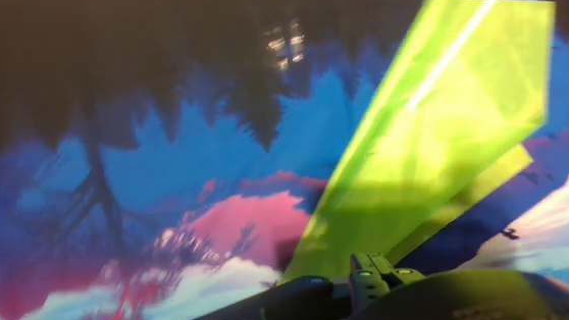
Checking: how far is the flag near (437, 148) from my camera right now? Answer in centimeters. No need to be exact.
42 centimeters
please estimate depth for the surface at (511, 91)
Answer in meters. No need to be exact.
0.41 meters
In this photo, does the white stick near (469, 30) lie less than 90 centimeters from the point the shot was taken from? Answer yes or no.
yes
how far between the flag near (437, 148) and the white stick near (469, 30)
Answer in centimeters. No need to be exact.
11 centimeters
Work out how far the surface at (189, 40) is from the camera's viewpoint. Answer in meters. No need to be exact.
0.41 meters
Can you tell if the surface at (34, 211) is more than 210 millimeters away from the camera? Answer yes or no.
yes
